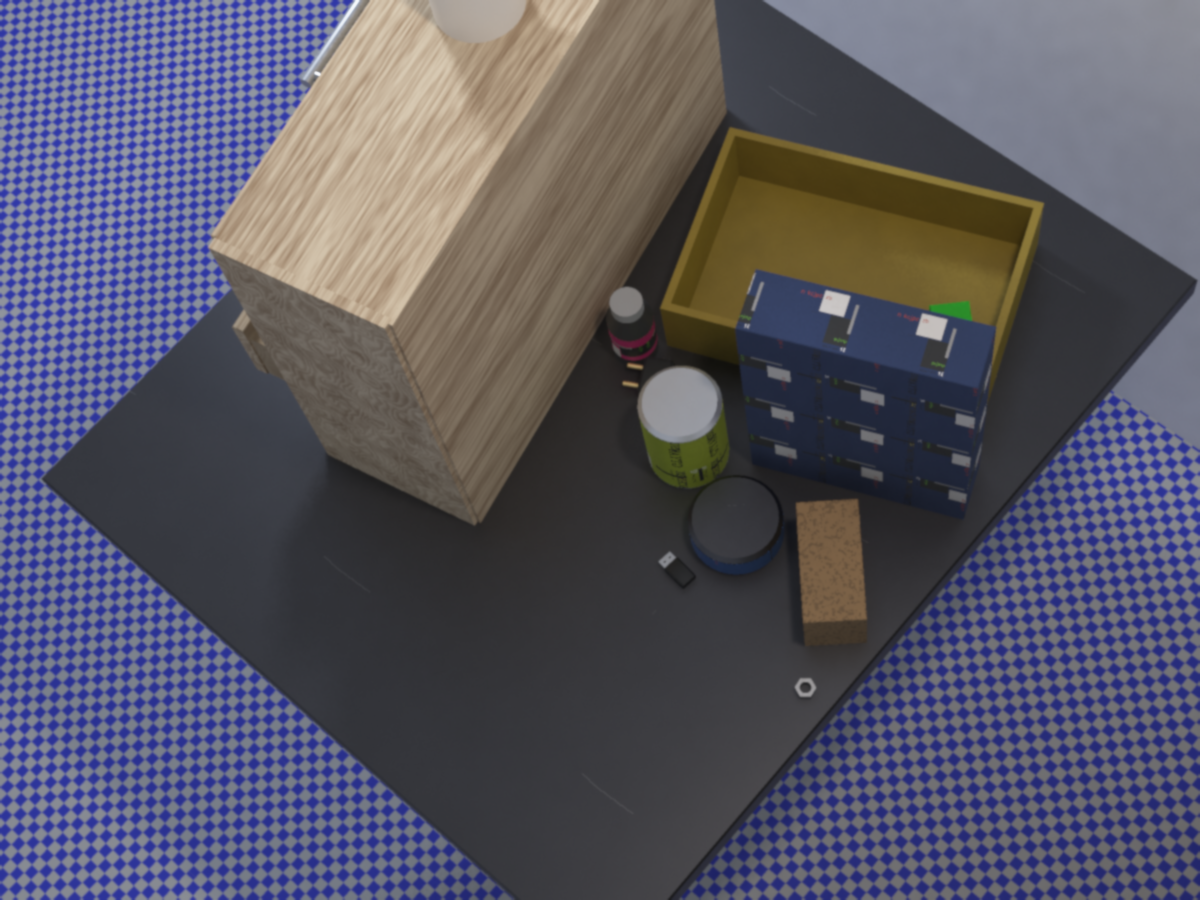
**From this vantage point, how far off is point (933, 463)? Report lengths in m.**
1.78 m

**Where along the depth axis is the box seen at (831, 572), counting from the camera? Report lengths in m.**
1.80 m

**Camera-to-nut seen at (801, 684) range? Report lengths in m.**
1.82 m

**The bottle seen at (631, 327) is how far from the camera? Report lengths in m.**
1.90 m

